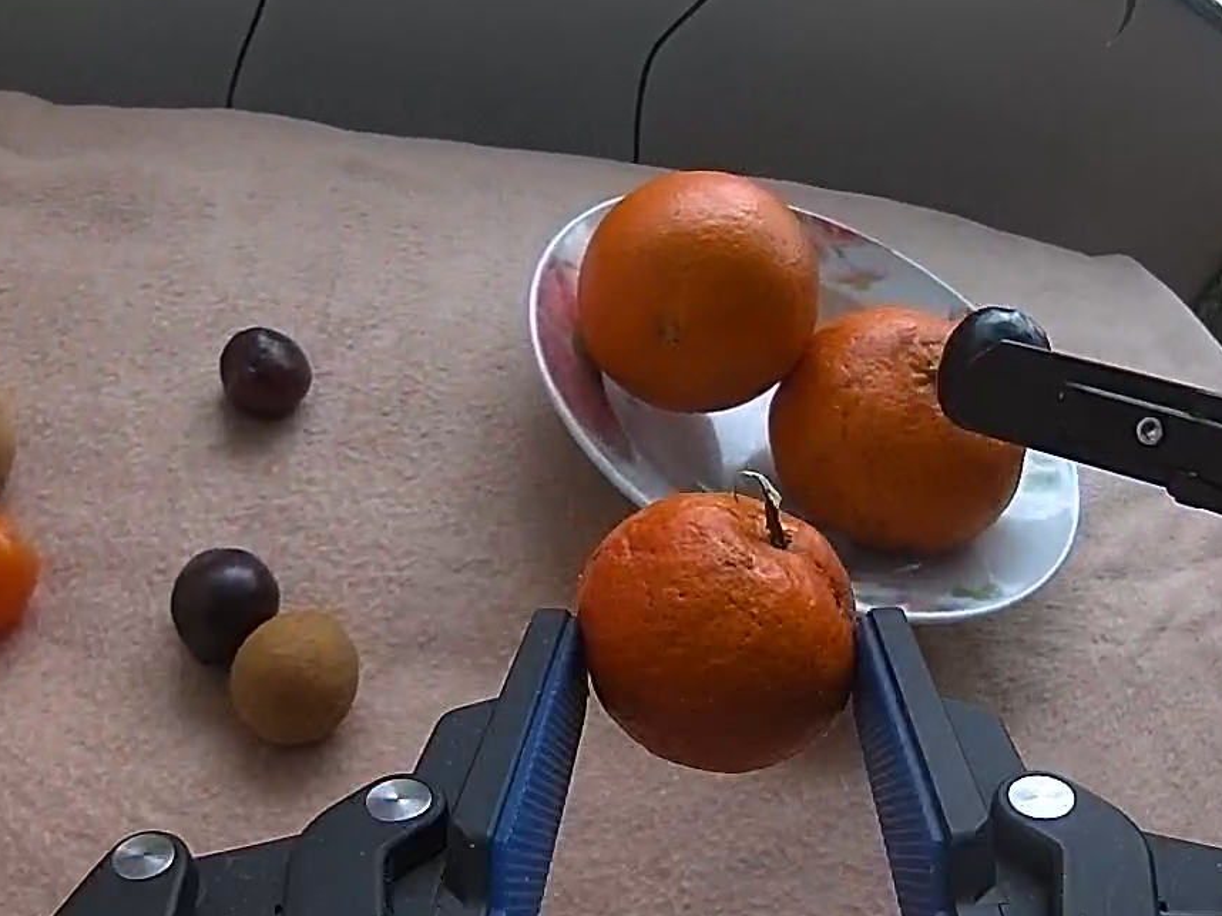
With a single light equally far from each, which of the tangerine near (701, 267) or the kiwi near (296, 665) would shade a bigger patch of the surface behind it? the tangerine
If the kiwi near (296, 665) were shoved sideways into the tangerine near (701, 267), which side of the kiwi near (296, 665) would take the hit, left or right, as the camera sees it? right
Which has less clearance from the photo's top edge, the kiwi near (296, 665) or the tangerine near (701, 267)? the tangerine
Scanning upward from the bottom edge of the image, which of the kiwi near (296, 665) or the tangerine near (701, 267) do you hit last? the tangerine
